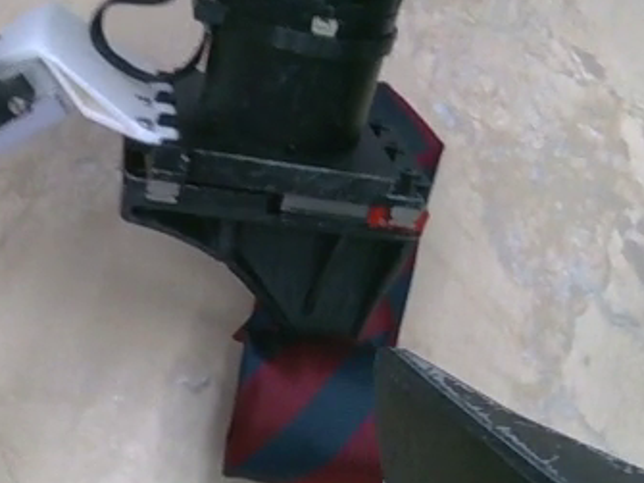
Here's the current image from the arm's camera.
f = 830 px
Question: What depth would a depth sensor at the camera report for the spot at pixel 18,208 (metres)? Round it.
Answer: 0.34 m

Question: Could you check which is nearer to the camera, the spot at pixel 329,70 or the spot at pixel 408,339?
Answer: The spot at pixel 329,70

Question: Could you check if the spot at pixel 310,116 is closer to the camera than 0.6 m?
Answer: Yes

Question: camera distance: the spot at pixel 454,349 less than the spot at pixel 354,403?
Answer: No

